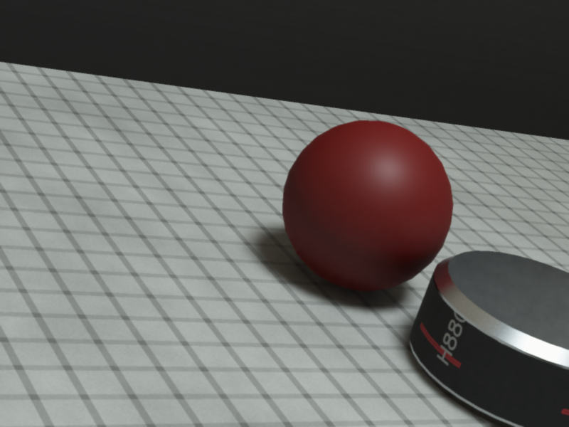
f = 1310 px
Estimate the extra distance from the camera to the spot at x=214, y=215 compared with the spot at x=566, y=349. (Unit: centimeters)

10.9 centimetres.

Estimate the true distance between the ball @ x=367, y=205 and the spot at x=397, y=214. (Unit: centimeters)

1.2 centimetres.

Camera-to-ball @ x=367, y=205 range? (Unit: centimeters)

47.8 centimetres.

From the camera, how far is the spot at x=215, y=20? (Unit: centimeters)

80.0 centimetres.

How far is the spot at x=397, y=214 from me, looking through this camera? (Unit: centimeters)

47.9 centimetres.

how far is the spot at x=566, y=349 from the spot at x=215, y=20 in real life
(Unit: centimeters)

42.2 centimetres.

